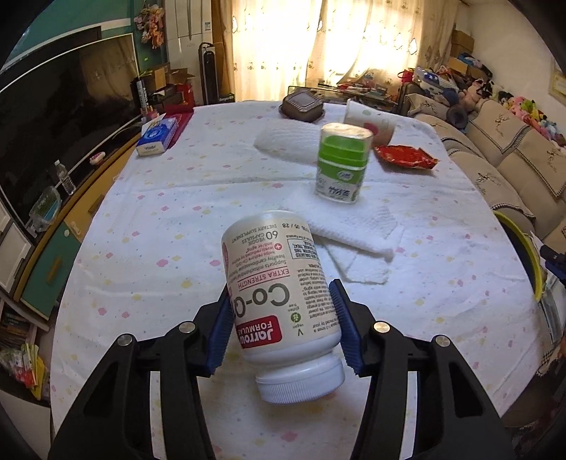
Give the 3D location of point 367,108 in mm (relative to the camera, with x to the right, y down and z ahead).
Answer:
(139, -201, 291)

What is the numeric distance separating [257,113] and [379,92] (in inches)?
95.89

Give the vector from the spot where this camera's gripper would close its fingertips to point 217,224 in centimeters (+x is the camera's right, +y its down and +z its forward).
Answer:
(-6.0, -4.3, 6.8)

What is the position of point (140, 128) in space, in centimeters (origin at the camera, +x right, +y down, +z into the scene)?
(-106.6, -78.8, 125.8)

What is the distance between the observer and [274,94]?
2.348m

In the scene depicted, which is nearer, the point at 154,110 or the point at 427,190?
the point at 427,190

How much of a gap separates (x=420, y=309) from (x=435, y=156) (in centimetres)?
32.3

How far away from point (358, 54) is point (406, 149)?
2594 mm

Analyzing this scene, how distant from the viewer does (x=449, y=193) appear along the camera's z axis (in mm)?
247

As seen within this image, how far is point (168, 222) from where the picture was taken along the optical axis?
0.200 metres

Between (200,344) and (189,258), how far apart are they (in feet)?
0.387

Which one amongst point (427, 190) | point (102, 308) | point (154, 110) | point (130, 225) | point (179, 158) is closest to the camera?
point (102, 308)

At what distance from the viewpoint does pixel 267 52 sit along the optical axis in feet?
6.414

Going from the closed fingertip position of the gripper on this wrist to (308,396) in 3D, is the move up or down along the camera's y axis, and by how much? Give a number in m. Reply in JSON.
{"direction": "down", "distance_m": 0.027}

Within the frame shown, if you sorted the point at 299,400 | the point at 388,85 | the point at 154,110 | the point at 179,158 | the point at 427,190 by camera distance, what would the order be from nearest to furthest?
the point at 299,400
the point at 427,190
the point at 179,158
the point at 154,110
the point at 388,85

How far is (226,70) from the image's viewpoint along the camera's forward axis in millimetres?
2095

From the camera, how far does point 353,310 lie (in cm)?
8.4

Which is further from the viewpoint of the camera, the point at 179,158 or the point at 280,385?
the point at 179,158

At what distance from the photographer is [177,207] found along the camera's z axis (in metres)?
0.212

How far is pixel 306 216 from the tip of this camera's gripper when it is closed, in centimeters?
7.6

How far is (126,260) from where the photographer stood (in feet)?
0.554

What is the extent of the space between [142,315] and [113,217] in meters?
0.140

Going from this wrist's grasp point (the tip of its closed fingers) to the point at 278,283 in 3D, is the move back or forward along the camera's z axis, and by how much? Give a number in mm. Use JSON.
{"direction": "back", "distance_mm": 46}

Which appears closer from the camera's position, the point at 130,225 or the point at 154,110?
the point at 130,225

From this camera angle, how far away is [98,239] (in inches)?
7.19

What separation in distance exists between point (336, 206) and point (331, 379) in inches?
6.39

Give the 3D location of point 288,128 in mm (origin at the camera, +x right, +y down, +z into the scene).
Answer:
(10, -145, 278)
